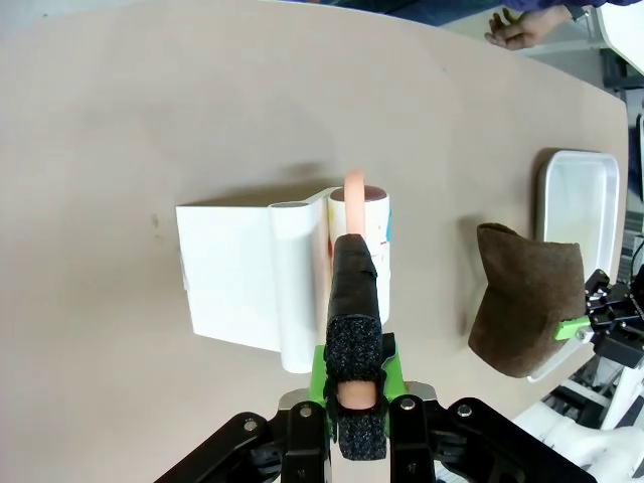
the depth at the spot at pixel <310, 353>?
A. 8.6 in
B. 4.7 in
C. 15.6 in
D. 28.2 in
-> A.
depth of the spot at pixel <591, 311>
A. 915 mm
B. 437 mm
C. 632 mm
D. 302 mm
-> D.
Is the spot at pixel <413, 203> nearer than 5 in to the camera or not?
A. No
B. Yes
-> A.
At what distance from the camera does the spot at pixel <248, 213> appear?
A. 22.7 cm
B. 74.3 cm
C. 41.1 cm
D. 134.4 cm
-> A.
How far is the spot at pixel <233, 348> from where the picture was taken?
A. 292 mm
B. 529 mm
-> A.
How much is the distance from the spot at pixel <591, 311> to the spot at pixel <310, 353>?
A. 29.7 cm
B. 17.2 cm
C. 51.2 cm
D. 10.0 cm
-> A.
